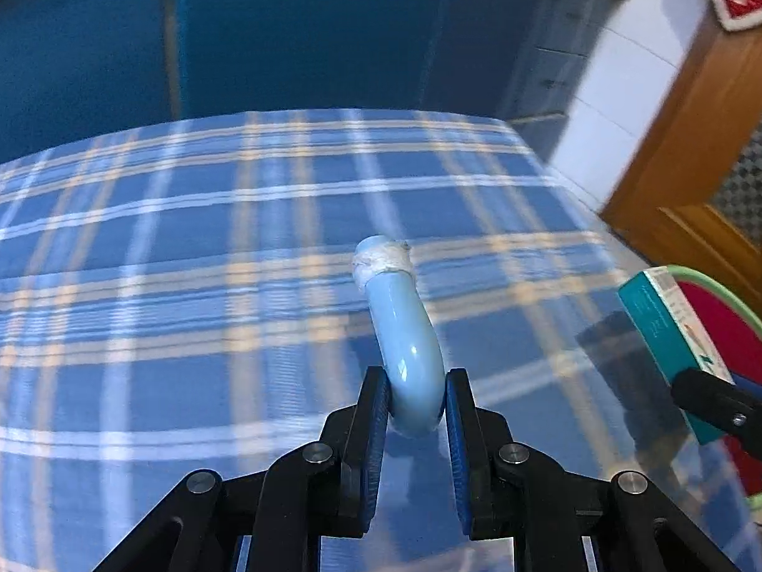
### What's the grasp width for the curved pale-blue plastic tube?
1.8 centimetres.

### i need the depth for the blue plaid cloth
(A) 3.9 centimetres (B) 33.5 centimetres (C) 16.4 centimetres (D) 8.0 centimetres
C

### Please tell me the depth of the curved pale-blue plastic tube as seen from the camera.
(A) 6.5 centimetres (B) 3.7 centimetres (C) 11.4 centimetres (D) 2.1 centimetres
C

